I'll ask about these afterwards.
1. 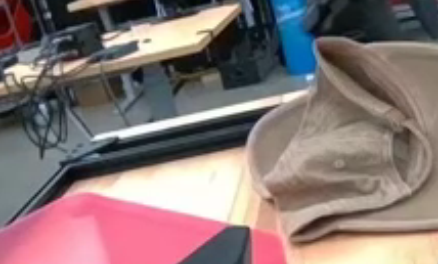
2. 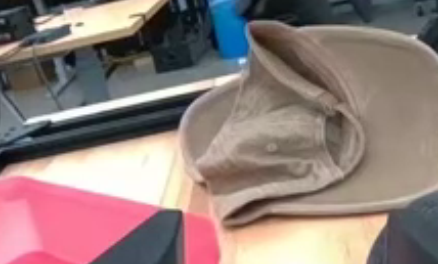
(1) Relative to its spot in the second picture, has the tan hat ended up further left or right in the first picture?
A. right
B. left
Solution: A. right
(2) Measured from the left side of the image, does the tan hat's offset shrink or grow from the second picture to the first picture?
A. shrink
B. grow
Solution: B. grow
